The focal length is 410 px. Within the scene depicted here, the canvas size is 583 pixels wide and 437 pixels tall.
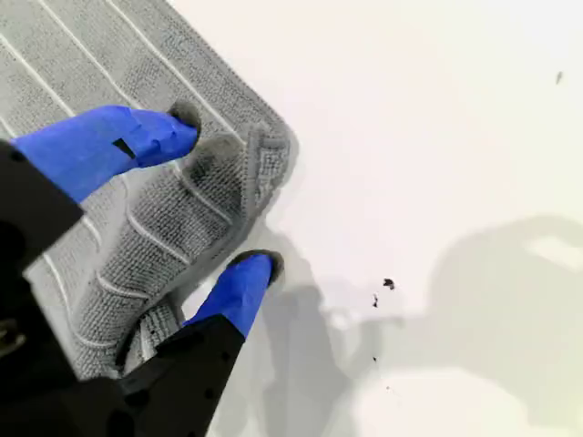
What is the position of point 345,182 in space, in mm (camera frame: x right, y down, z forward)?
(17, -12, 138)

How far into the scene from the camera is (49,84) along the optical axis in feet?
0.58

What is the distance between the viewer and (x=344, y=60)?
0.438 feet

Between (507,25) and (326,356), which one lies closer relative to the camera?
(507,25)

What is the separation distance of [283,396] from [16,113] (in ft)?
0.54

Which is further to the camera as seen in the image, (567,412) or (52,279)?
(52,279)

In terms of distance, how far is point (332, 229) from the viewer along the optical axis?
14.3 cm

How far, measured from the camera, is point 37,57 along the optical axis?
0.18 meters

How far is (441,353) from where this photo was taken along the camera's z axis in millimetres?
131

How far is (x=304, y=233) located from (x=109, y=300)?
75mm

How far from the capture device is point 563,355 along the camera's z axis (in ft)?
0.38

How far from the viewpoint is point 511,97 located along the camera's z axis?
112 mm

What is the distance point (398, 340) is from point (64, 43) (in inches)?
7.14

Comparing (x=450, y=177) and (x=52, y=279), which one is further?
(x=52, y=279)

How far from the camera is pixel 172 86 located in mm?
154

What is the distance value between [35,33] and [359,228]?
166 millimetres

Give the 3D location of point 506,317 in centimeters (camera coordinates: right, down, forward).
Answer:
(6.2, 2.9, 12.1)

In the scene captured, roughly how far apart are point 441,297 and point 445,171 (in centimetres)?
3.9

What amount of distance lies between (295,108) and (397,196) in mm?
47

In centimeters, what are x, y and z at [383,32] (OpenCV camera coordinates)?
(2.7, -5.7, 12.7)

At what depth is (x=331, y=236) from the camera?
0.14m
